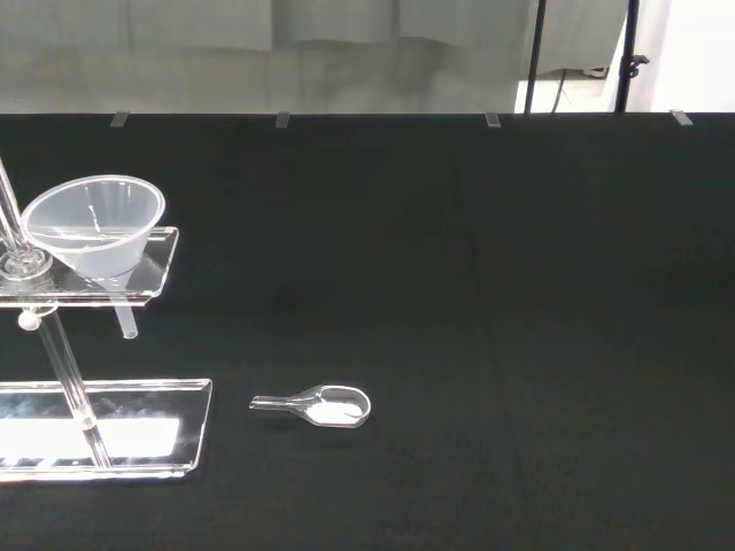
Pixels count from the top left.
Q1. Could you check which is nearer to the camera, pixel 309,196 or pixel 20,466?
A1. pixel 20,466

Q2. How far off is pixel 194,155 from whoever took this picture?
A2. about 95.2 cm

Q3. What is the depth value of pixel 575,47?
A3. about 160.2 cm

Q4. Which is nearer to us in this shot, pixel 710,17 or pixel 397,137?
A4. pixel 397,137

